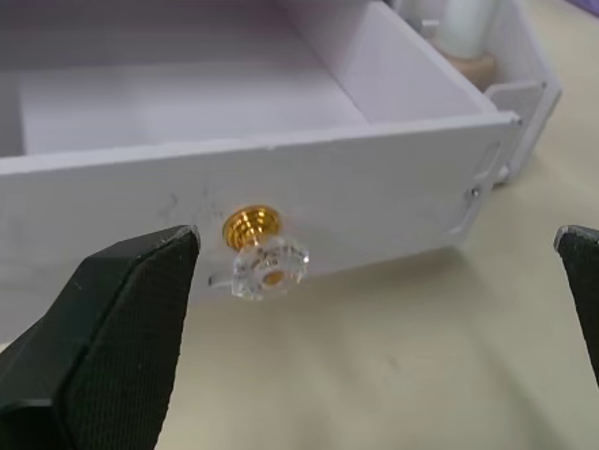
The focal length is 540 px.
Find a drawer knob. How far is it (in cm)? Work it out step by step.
Location: (271, 263)
Opposite edges: (260, 206), (273, 295)
Apparent size = √((273 - 260)² + (295 - 206)²) = 90 px
Actual size ≈ 2.1 cm
Depth = focal length × actual size / apparent size = 540 × 2.1 / 90 = 12.6 cm
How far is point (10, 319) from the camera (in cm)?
12.0
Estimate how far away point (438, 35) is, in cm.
25.5
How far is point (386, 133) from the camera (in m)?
0.126
